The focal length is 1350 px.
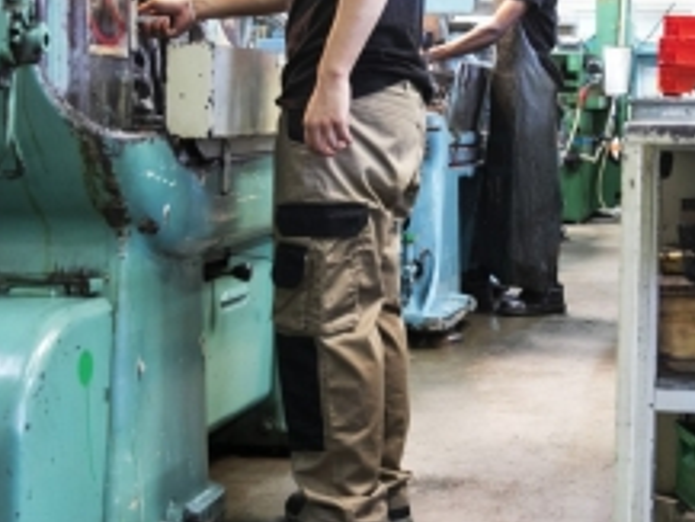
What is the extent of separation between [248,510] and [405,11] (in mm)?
1078

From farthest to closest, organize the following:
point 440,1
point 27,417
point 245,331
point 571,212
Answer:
point 571,212 → point 440,1 → point 245,331 → point 27,417

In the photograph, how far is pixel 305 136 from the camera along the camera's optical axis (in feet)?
7.18

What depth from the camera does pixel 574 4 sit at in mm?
12816

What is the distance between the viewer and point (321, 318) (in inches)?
88.1

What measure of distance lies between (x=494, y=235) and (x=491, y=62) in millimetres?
782

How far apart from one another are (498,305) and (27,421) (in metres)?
3.40

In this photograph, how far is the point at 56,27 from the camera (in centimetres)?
213

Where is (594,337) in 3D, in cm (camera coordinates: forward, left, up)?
(468, -87, -27)

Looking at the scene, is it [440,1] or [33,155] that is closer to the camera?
[33,155]

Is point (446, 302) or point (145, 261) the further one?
point (446, 302)

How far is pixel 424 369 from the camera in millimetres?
4134

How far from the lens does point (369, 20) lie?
2.13 metres

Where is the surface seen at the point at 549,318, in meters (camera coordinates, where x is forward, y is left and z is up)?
(5.06, -0.77, -0.22)

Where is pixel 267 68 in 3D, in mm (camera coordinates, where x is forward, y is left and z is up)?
(2605, 153, 371)

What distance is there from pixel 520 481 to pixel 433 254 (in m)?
1.55

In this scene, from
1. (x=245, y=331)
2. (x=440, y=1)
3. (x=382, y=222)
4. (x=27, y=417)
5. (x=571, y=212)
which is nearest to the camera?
(x=27, y=417)

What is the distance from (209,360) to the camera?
8.58 ft

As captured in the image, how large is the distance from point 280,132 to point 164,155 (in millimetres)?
196

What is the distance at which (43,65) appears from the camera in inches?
81.2

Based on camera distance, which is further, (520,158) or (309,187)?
(520,158)

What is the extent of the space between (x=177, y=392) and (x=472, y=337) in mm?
2386

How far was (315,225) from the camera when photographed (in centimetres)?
221
